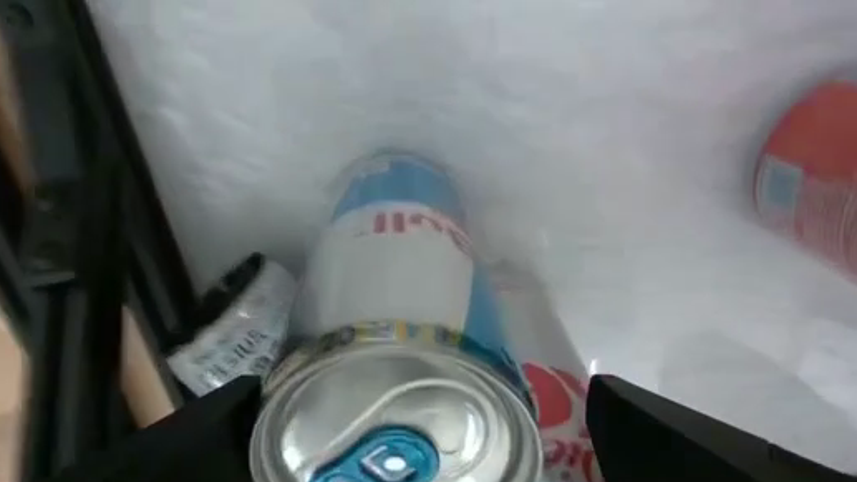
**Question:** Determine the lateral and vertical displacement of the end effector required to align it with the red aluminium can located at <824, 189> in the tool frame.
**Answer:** Just 12.9cm right and 3.3cm up.

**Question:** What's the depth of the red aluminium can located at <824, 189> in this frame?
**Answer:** I'd estimate 16.3cm.

